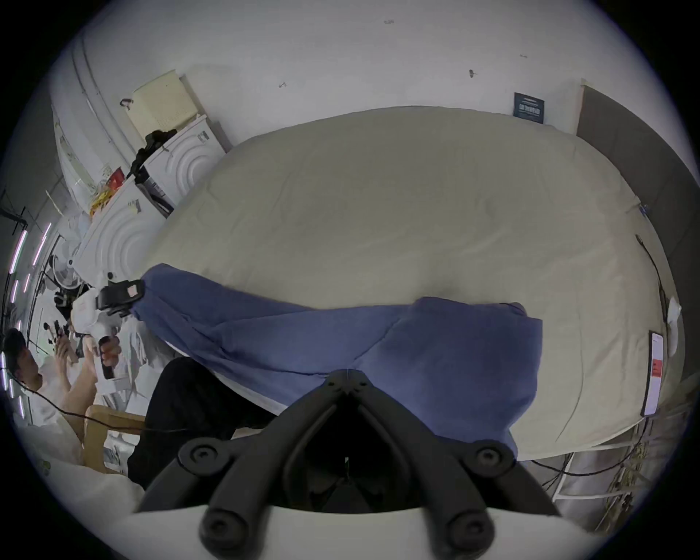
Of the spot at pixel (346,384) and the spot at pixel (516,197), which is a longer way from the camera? spot at pixel (516,197)
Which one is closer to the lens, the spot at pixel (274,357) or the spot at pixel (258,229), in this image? spot at pixel (274,357)
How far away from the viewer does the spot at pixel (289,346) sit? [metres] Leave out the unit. 0.254
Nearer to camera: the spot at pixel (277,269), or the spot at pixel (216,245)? spot at pixel (277,269)
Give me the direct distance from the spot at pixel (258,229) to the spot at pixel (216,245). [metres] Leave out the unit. 0.140
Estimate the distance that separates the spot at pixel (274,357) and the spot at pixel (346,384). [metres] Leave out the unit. 0.199
